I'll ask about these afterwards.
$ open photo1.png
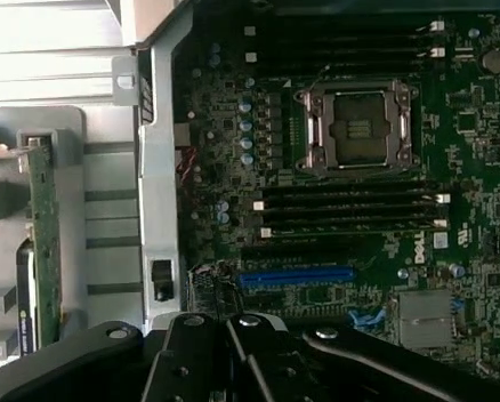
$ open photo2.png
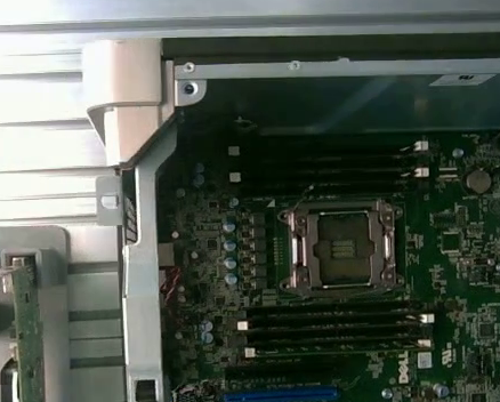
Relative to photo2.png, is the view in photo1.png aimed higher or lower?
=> lower
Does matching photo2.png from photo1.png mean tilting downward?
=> no
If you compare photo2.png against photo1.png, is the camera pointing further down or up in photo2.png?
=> up
